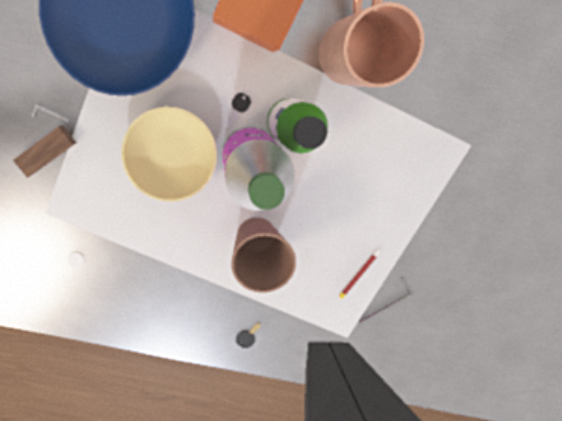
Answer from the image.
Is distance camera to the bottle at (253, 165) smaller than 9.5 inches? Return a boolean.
false
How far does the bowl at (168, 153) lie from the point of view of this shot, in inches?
It's roughly 19.9 inches from the lens.
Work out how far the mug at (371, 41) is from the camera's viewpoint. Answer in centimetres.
It's about 50.7 centimetres away.
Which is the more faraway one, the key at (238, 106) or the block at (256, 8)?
I'd go with the key.
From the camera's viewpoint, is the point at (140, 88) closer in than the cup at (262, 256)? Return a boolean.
true
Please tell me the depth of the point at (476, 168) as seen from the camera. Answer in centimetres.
The depth is 58.1 centimetres.
